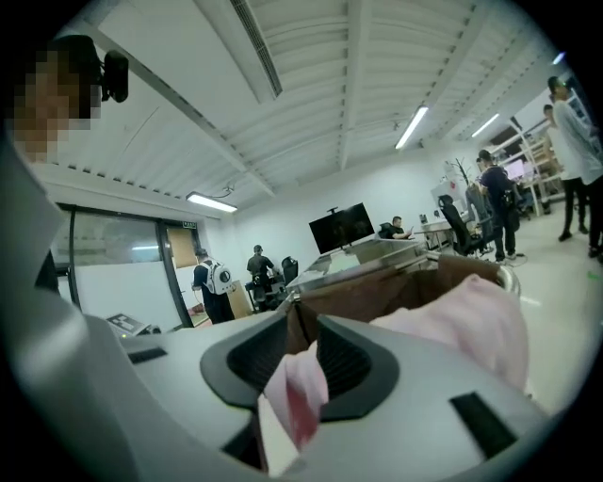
the cart wall at 377,288 vs the spot at 285,241 farther ... spot at 285,241
the spot at 221,190 vs the spot at 314,293 farther ... spot at 221,190
the spot at 320,277 vs the spot at 262,218 farther ... spot at 262,218
the spot at 211,209 range from camera (metres) ... 3.23
est. distance the spot at 221,190 to the cart wall at 377,288 (metres) ... 3.26
the spot at 262,218 to the spot at 320,277 dist (metres) ... 3.40
the spot at 250,202 distance from lens (metres) ... 3.67
